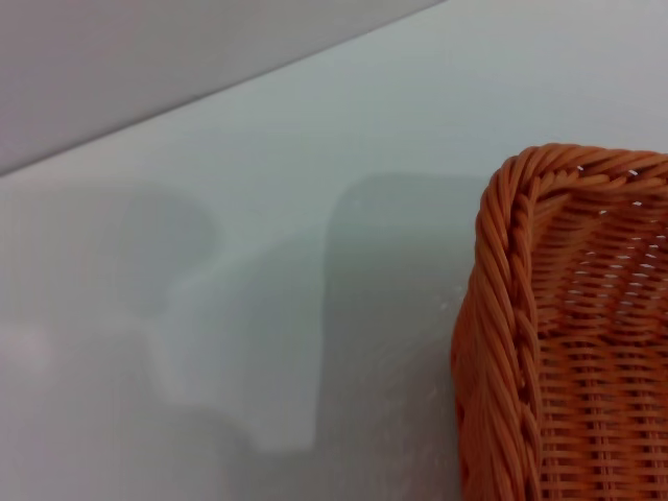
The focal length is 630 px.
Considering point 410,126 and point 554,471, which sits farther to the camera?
point 410,126

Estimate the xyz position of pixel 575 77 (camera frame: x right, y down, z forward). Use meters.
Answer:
(0.132, -0.094, 0.342)

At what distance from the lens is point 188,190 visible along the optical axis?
0.269 meters

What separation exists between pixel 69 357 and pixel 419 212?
15.8cm

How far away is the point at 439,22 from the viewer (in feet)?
1.096

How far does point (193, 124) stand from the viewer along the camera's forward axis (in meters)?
0.280

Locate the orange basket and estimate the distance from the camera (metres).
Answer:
(564,346), 0.280 metres

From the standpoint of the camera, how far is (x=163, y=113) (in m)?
0.282

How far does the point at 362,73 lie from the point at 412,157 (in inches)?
1.94

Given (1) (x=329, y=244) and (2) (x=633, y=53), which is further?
(2) (x=633, y=53)

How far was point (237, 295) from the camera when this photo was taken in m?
0.257

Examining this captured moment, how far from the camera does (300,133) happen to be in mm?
291

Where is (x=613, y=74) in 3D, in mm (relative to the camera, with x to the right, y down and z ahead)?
(155, -97, 349)

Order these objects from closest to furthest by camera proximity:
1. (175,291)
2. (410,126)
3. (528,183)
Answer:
(528,183) → (175,291) → (410,126)

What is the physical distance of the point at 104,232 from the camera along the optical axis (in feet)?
0.834

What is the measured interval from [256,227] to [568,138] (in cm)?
16.9

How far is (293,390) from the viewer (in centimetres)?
24.9

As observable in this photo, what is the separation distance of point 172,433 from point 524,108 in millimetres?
230
